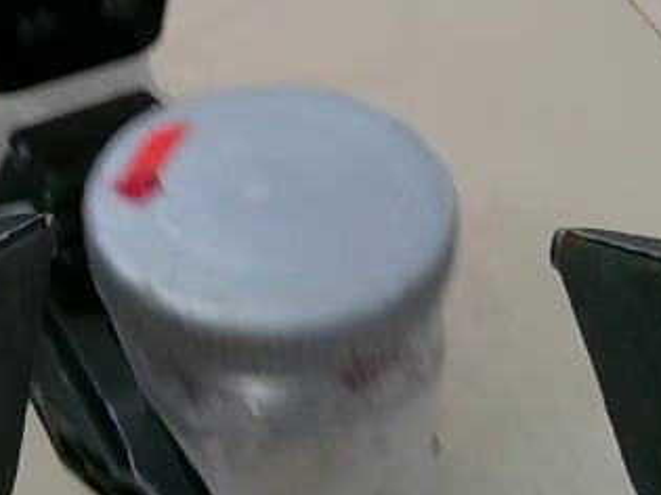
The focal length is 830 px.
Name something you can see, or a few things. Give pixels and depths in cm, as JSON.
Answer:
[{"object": "ribbed grey lid", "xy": [269, 214], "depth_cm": 10.7}]

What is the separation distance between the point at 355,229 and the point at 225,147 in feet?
0.076

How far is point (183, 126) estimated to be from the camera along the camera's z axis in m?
0.120

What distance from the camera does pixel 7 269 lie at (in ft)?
0.268

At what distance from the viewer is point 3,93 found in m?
0.162

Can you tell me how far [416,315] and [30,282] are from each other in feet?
0.154

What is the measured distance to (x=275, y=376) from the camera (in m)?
0.101

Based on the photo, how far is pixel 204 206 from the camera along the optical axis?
108mm

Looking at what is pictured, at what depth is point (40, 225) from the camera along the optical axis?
0.309 ft

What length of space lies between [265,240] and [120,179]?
0.023 m

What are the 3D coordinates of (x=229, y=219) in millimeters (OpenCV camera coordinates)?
(-13, -4, 106)

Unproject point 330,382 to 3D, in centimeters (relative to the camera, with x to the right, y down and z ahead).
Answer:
(0.0, 1.6, 10.4)

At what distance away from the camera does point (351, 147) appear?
0.117m

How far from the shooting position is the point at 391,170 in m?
0.114
